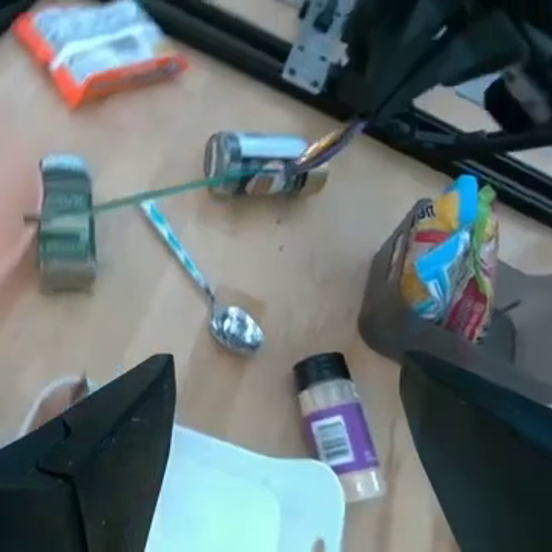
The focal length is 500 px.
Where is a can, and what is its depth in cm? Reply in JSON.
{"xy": [239, 152], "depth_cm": 45.2}
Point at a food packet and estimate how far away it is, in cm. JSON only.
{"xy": [471, 301], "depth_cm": 38.8}
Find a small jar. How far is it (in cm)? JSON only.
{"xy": [338, 434], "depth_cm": 36.7}
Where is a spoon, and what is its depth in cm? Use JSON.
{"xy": [236, 330], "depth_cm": 40.8}
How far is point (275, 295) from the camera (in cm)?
46.0
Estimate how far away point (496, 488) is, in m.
0.073
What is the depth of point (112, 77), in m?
0.493
